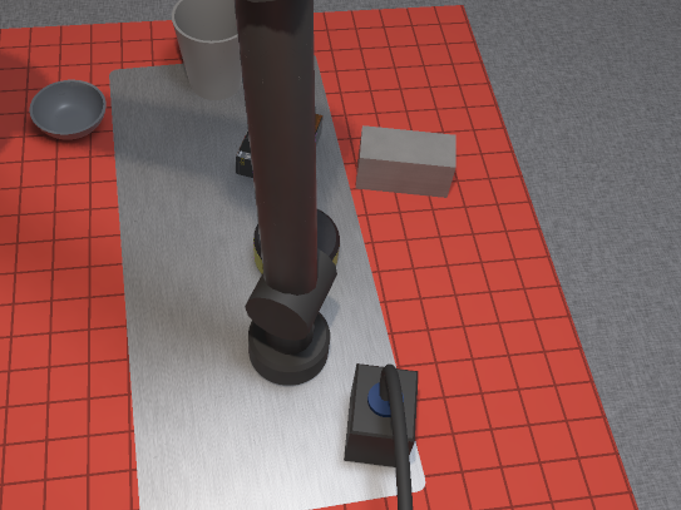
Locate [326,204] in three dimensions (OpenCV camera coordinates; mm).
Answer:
(-15, -53, 913)

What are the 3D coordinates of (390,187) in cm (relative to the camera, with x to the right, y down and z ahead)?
(5.3, -7.2, 92.3)

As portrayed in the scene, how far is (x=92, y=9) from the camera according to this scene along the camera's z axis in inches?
82.32

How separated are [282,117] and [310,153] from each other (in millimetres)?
48

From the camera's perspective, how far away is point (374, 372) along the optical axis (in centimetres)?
73.5

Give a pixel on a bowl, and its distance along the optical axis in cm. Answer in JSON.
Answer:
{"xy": [68, 109], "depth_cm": 95.6}

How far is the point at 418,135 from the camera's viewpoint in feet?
2.984

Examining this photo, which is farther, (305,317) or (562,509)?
(562,509)

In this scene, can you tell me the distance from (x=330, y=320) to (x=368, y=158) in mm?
174

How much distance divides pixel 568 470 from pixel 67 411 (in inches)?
17.62

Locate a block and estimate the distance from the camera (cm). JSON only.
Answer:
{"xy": [405, 162], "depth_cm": 88.8}

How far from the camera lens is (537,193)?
186.9 cm

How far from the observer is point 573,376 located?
0.821 m

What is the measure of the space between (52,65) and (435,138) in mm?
455

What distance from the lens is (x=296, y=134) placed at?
543 millimetres

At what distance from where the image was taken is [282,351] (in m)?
0.768

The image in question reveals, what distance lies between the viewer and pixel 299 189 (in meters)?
0.587

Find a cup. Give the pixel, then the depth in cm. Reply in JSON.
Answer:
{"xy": [208, 58], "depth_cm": 91.9}
